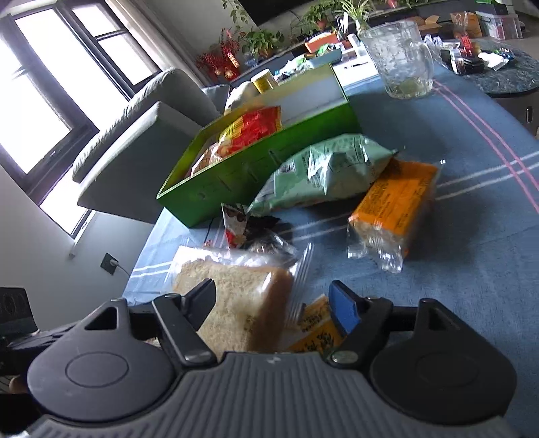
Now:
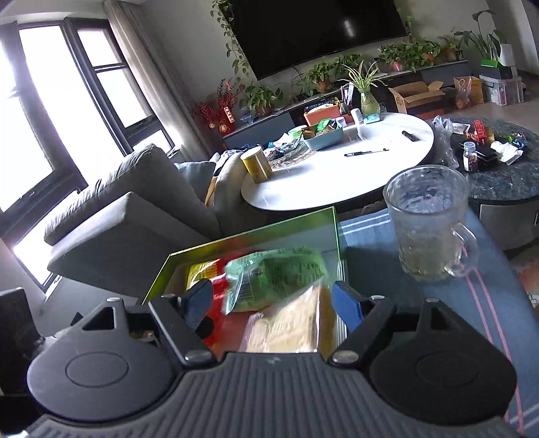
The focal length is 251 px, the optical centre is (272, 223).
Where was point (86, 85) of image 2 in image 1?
[89, 53]
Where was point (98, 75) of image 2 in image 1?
[100, 43]
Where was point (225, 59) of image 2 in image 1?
[222, 10]
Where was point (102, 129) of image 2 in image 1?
[112, 89]
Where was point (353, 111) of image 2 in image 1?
[349, 36]
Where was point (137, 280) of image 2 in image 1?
hidden
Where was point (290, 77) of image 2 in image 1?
[289, 21]
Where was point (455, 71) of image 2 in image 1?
[452, 9]
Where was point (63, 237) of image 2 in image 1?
[93, 166]
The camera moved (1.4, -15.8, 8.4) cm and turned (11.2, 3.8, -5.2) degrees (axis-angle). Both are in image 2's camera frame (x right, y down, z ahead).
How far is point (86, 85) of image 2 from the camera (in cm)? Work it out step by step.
Match in image 1: (89, 53)
Lens distortion: too large to triangulate
Depth by eye ≈ 128.8 cm
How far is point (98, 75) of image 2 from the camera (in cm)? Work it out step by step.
Match in image 1: (100, 43)
Lens distortion: too large to triangulate
Depth by eye ≈ 141.2 cm
